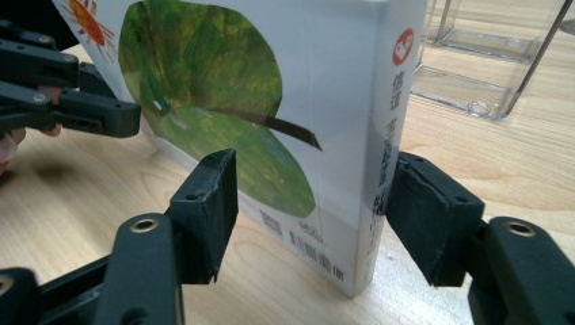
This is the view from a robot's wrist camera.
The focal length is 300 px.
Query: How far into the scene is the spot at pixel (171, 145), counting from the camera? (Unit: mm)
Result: About 195 mm.
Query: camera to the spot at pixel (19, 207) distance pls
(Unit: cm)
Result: About 20.0 cm.
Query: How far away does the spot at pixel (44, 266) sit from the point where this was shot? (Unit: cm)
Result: About 16.6 cm.
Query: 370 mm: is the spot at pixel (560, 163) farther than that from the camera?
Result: No.
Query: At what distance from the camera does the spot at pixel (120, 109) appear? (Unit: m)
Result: About 0.168 m.
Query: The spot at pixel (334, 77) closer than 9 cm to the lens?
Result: Yes.
